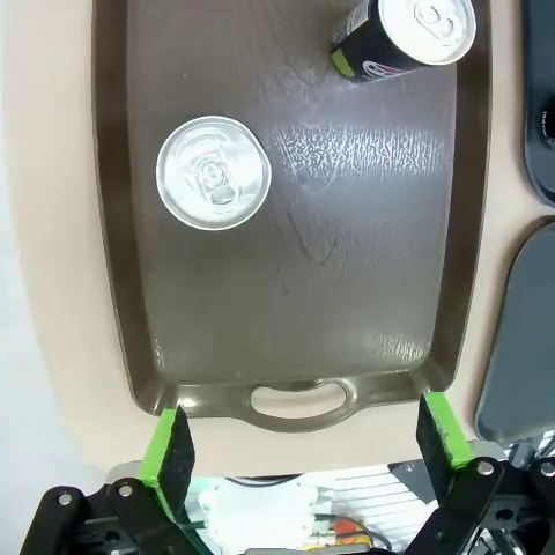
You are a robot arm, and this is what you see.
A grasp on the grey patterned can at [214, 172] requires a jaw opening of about 2 inches.
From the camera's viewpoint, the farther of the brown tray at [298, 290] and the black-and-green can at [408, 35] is the brown tray.
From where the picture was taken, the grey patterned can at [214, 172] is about 7 inches away.
